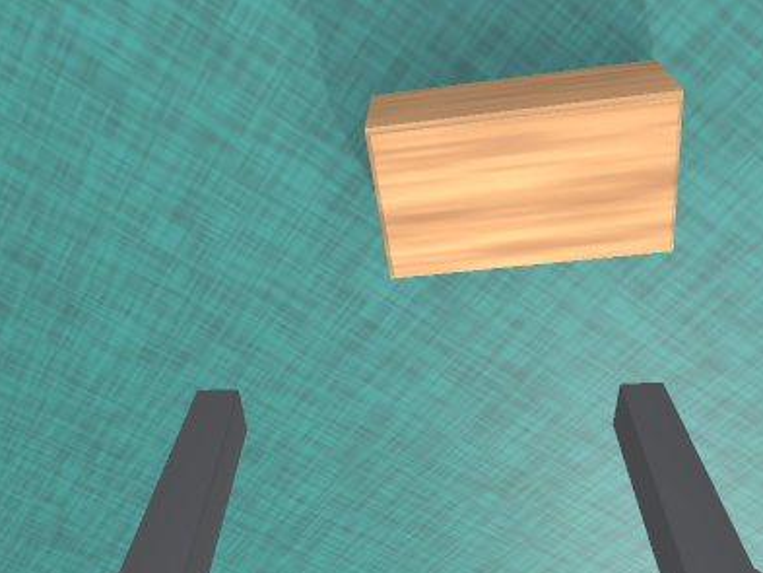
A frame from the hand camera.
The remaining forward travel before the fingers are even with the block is 2.4 inches.
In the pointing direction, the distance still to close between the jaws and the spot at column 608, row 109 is 2.4 inches.
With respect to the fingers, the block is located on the right.
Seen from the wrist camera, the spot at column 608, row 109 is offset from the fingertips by 1.7 inches right.
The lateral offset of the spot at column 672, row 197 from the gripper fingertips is 2.5 inches right.
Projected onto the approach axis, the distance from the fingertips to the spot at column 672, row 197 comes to 2.3 inches.
